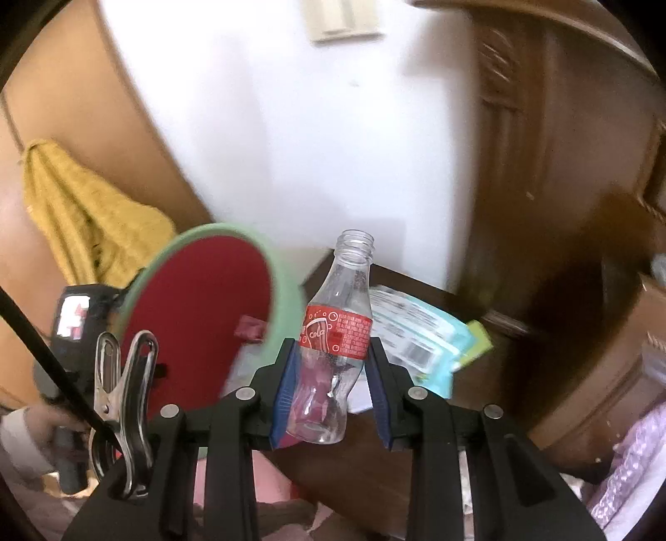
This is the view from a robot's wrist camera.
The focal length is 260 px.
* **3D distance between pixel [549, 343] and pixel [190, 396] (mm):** 539
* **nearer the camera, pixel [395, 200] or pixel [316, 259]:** pixel [395, 200]
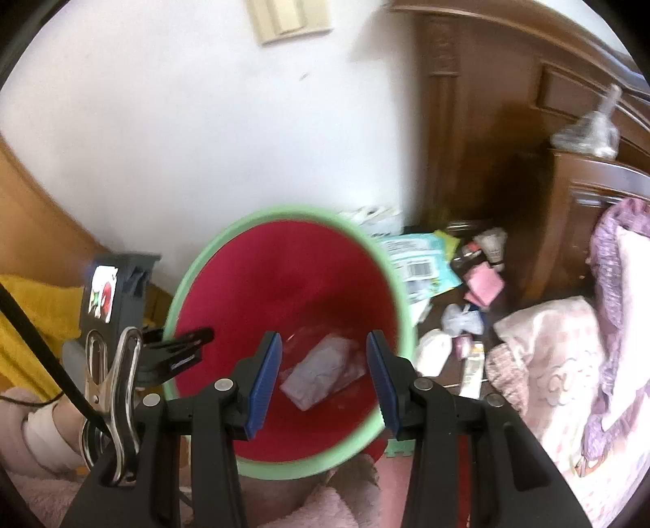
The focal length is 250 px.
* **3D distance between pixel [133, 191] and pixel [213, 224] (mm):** 209
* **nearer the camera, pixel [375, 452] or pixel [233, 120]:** pixel [233, 120]
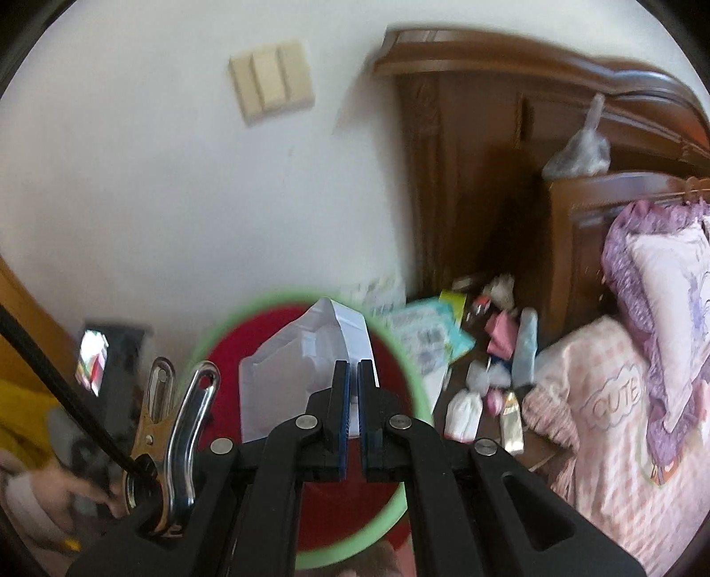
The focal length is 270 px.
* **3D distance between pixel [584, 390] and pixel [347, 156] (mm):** 512
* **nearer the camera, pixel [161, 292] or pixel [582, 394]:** pixel [582, 394]
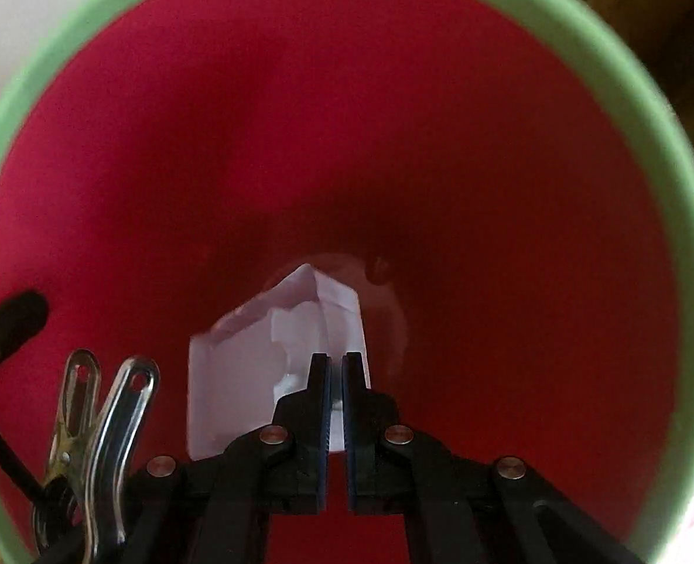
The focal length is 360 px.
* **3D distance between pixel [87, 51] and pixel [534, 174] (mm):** 154
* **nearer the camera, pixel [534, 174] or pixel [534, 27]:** pixel [534, 27]
